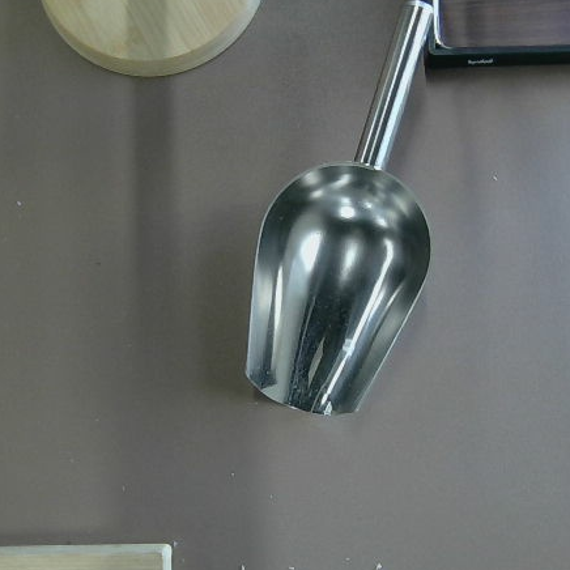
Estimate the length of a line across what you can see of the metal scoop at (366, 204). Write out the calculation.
True size ≈ 8.0 cm
Opposite edges: (284, 188), (424, 216)
Size in pixels = √((424 − 284)² + (216 − 188)²) = 143 px
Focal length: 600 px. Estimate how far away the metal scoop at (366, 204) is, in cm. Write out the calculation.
Depth = focal length × true size ÷ size in pixels = 600 × 8.0 ÷ 143 = 33.6 cm
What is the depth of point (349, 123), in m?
0.384
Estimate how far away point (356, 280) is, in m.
0.350
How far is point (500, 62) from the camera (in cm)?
38.2
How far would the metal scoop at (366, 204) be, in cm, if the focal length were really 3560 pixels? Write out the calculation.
Depth = focal length × true size ÷ size in pixels = 3560 × 8.0 ÷ 143 = 199.2 cm
